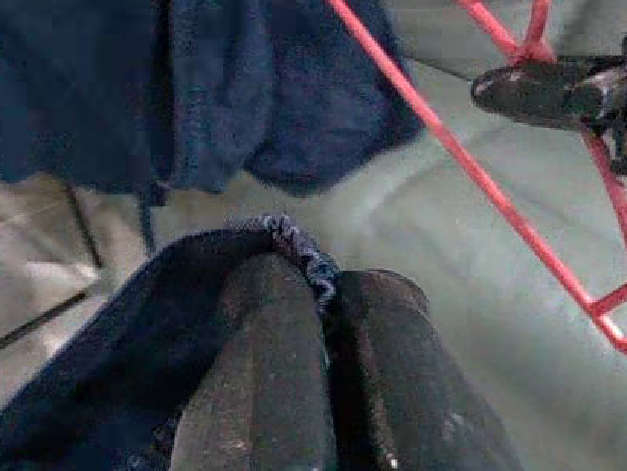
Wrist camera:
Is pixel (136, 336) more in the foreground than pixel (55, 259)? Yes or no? yes
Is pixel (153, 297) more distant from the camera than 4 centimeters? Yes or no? yes
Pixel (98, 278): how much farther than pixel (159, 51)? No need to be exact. 41 centimeters.
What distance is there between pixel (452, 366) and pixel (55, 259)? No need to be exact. The distance is about 92 centimeters.
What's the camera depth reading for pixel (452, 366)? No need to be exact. Depth: 6 centimeters.
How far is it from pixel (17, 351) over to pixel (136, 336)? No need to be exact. Somewhere around 78 centimeters.
